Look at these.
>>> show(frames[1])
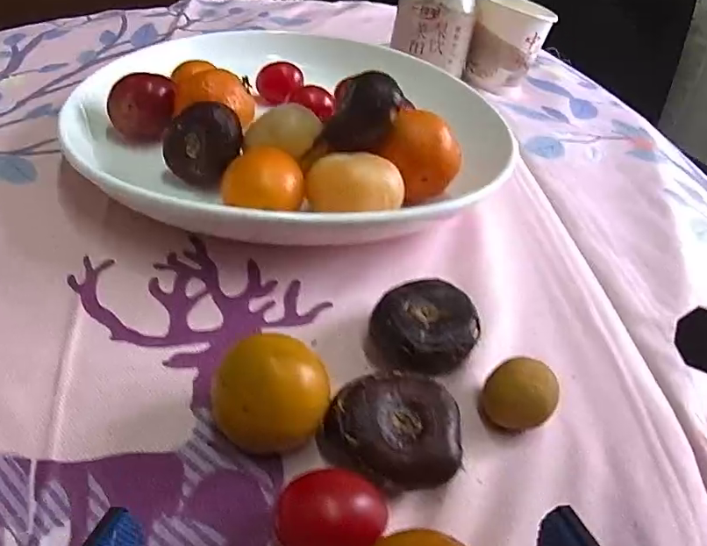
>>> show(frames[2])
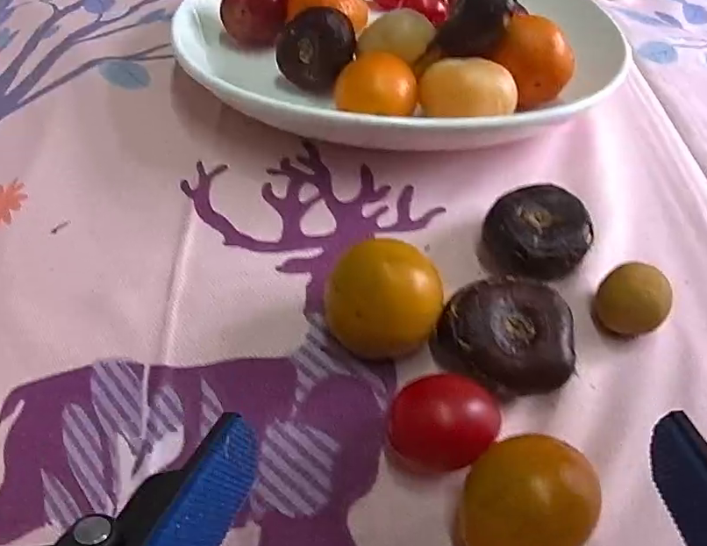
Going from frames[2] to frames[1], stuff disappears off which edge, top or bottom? Bottom.
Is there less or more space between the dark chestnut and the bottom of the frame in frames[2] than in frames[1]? More.
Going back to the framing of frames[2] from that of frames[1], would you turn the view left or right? Left.
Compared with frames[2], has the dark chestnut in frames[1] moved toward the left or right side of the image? Left.
